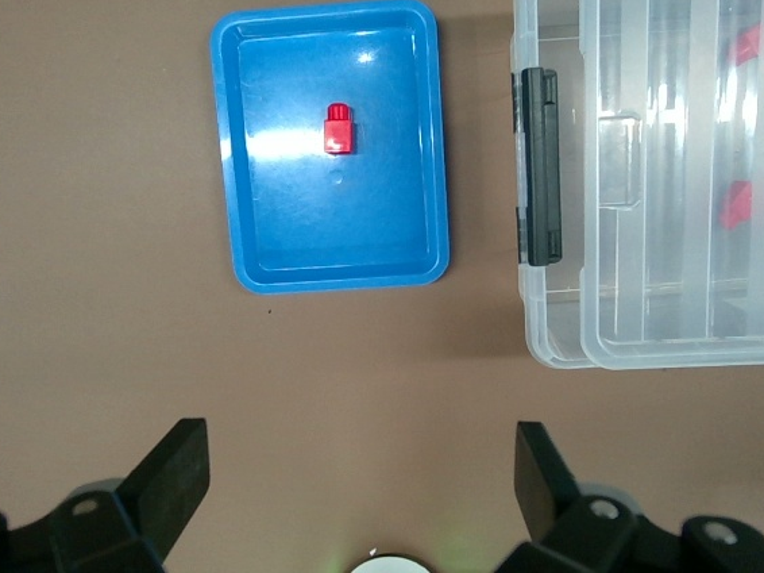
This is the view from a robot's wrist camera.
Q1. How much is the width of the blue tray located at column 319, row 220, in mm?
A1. ~260 millimeters

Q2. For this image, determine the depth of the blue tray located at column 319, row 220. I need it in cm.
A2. ~65.6 centimeters

